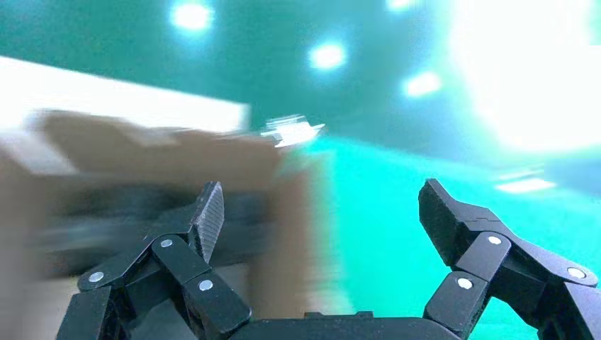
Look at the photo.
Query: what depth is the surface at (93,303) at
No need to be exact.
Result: 81 mm.
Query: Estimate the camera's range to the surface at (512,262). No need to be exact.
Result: 101 mm.
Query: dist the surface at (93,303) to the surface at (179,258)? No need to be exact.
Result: 24 mm.
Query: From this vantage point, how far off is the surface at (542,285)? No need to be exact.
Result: 91 mm.
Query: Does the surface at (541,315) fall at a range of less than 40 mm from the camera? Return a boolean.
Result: False
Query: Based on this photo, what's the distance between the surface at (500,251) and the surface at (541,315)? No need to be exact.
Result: 23 mm.
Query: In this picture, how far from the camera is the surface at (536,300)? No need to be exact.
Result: 95 mm.
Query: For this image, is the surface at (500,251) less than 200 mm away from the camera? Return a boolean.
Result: True
